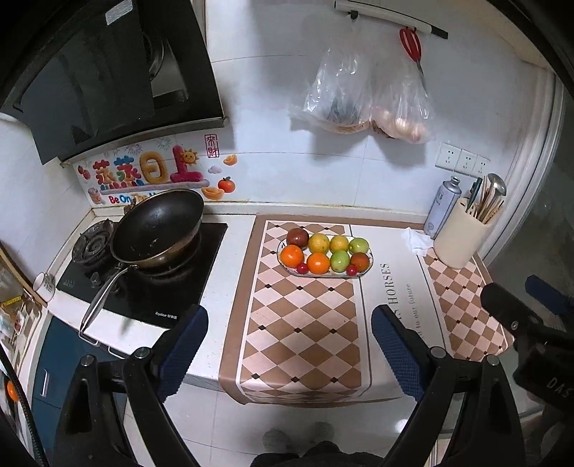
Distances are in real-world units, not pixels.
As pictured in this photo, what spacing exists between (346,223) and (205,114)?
0.561 m

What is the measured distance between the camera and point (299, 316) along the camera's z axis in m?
0.504

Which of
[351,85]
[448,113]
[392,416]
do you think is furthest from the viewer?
[392,416]

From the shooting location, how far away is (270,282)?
57.1 cm

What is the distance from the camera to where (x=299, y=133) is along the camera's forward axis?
568 mm

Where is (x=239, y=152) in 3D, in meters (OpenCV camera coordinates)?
(-0.150, -0.279, 0.618)

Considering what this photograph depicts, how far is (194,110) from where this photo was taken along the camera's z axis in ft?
1.442

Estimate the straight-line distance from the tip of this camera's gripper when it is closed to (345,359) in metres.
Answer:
0.387

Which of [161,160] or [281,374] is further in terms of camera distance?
[161,160]

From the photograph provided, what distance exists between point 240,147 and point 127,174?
1.614 ft

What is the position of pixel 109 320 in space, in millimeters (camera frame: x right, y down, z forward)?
(-517, 221, 448)

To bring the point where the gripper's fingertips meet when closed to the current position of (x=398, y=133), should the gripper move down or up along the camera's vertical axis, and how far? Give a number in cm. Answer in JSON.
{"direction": "up", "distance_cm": 30.6}

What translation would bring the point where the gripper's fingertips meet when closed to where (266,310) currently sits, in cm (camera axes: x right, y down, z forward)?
(-5.4, 12.7, 38.4)

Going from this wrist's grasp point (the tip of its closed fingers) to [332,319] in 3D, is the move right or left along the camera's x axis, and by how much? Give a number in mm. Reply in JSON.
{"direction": "right", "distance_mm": 105}

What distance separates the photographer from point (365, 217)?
75.8 centimetres

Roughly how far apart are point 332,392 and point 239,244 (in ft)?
1.606

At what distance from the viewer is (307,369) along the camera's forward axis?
16.21 inches

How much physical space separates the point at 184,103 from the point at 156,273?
17.61 inches

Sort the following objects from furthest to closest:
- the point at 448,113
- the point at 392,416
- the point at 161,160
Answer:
the point at 392,416, the point at 161,160, the point at 448,113

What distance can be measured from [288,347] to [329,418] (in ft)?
2.695

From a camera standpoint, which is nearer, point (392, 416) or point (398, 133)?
point (398, 133)

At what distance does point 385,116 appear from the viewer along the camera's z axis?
448 mm

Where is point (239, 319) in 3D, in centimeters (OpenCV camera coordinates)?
(-11.8, 18.0, 49.4)

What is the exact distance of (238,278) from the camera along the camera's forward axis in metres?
0.580

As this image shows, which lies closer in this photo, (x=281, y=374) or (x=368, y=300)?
(x=281, y=374)

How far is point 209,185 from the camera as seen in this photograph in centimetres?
71.0

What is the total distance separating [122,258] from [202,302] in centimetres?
25.8
